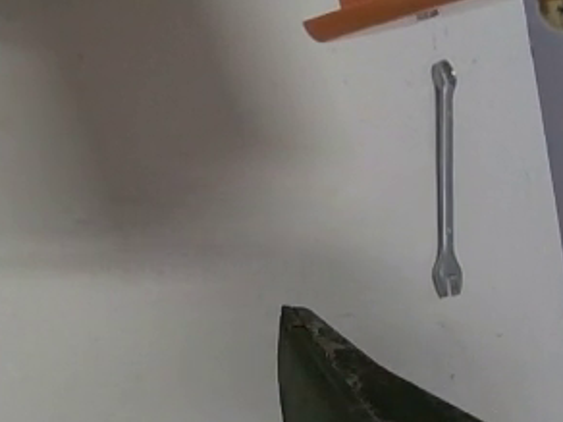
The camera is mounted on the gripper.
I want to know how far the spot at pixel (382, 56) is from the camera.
Approximately 57.3 cm.

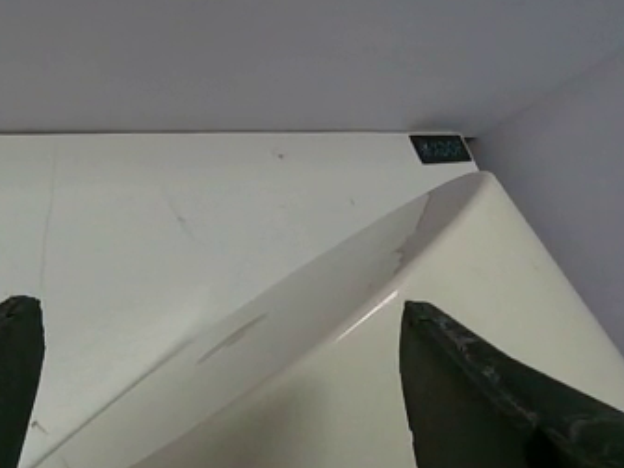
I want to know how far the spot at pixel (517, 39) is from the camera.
Approximately 62.8 cm.

